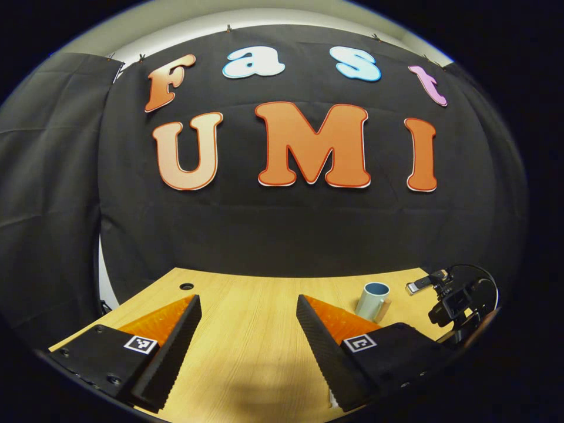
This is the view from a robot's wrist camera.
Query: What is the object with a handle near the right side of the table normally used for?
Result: It is normally used for holding drinks such as coffee or tea.
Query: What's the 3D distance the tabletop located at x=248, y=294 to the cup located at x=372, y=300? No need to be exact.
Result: 377 millimeters
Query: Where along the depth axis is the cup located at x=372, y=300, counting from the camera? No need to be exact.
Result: 397 millimeters
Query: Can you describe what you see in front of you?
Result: Two black and orange gripper fingers reach over a light wooden table with a mug and a black device on the right, in front of a dark curtain with colourful letters spelling 'Fast UMI'.
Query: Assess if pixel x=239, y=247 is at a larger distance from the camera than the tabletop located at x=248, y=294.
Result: Yes
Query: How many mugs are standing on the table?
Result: One mug.
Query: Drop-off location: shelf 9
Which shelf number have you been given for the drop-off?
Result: The drop-off is at shelf 9.
